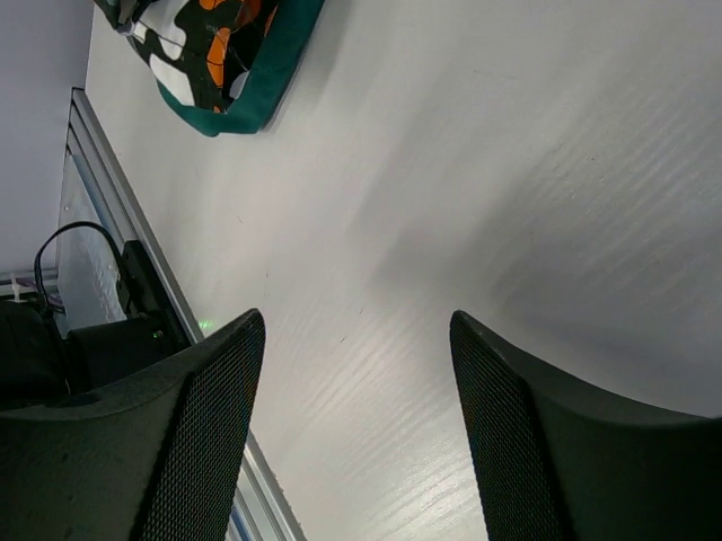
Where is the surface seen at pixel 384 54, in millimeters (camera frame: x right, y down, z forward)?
(8, -83, 169)

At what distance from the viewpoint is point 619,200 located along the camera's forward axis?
118 mm

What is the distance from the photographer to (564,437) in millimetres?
66

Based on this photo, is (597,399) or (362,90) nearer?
(597,399)

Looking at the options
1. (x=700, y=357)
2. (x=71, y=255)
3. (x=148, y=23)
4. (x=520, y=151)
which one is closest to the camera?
(x=700, y=357)

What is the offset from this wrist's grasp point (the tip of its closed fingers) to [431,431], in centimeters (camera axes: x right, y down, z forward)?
(3.0, 4.6, 2.6)

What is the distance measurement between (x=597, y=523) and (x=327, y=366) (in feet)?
0.54

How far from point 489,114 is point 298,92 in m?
0.10

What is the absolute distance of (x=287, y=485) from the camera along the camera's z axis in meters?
0.26

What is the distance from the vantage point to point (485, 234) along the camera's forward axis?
148mm

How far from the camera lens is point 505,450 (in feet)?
0.30

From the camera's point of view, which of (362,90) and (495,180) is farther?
(362,90)

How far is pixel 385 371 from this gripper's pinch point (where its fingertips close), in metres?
0.05

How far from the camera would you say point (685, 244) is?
0.11 meters

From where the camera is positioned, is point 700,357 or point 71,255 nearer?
point 700,357

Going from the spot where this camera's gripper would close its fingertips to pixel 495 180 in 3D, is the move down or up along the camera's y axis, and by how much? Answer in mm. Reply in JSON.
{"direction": "up", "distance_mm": 47}

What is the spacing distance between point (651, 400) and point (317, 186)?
0.15 m

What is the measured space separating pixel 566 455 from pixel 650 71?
9.9cm

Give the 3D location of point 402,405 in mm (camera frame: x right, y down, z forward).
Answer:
(16, 57, 185)

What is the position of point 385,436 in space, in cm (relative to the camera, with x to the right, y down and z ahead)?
(1.0, 7.4, 19.4)

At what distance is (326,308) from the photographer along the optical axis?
0.698 ft

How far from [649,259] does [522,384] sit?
0.06 meters

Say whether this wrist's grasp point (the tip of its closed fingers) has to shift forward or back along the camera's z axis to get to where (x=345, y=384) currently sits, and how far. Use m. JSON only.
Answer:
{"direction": "forward", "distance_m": 0.060}

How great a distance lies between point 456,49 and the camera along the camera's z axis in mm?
147

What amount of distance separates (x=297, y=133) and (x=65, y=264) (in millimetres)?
505

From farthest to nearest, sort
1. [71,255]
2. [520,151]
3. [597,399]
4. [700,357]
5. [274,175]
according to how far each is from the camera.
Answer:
[71,255], [274,175], [520,151], [700,357], [597,399]

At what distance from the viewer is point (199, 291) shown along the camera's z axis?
1.023 ft
